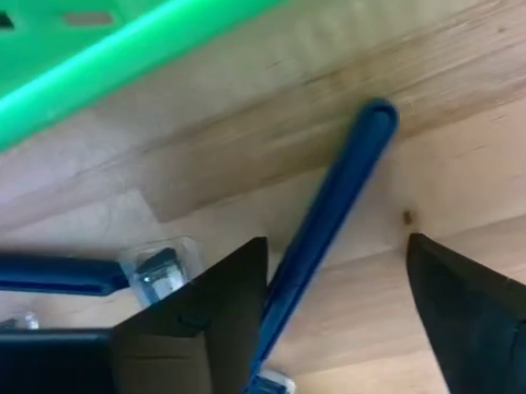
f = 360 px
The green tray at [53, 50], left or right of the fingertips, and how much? Left 0.077 m
